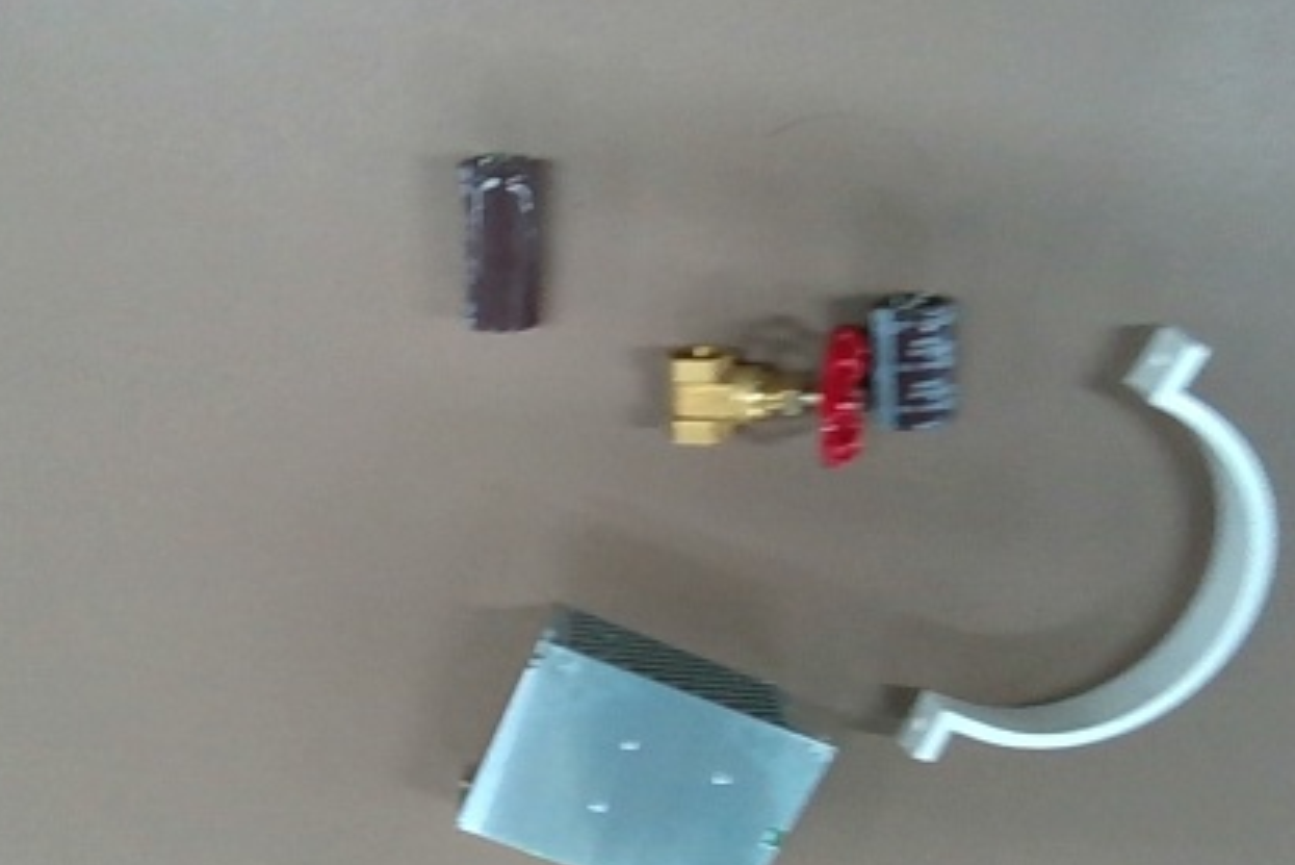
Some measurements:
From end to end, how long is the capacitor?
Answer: ~64 mm
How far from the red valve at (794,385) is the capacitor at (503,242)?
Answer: ~122 mm
